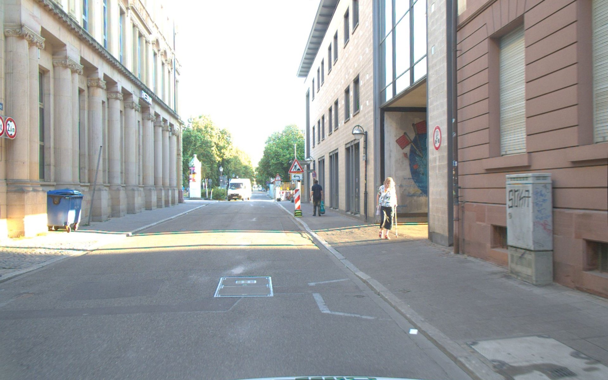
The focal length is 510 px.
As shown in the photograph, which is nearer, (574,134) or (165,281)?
(574,134)

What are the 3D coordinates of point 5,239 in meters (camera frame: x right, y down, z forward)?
(-8.48, 1.42, 14.31)

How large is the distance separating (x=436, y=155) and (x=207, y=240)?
7.01 meters

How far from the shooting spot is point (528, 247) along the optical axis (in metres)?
7.66

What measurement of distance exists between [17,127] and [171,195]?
24983mm

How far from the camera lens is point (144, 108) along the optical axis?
32803 millimetres

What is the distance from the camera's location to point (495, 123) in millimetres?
9605

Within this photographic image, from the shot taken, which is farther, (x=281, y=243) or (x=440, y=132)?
(x=281, y=243)

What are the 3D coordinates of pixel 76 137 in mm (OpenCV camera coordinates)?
(-8864, -1796, 19520)

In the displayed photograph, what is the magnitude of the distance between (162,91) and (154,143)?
563 cm

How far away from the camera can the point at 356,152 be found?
79.9ft

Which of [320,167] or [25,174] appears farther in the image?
[320,167]

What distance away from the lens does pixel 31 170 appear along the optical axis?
15.8m

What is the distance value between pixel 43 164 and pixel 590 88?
57.0ft

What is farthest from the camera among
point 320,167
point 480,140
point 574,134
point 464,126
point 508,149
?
point 320,167

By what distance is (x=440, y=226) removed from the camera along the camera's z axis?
40.6 ft

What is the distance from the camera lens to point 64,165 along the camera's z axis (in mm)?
18708

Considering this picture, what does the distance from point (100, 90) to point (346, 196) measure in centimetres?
1244

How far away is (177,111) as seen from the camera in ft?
150

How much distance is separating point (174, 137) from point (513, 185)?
37154 mm

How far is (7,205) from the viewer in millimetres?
14790

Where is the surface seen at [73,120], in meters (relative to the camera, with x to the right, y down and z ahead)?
(-8.88, -2.40, 19.31)

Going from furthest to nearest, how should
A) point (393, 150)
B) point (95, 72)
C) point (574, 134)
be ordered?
point (95, 72), point (393, 150), point (574, 134)
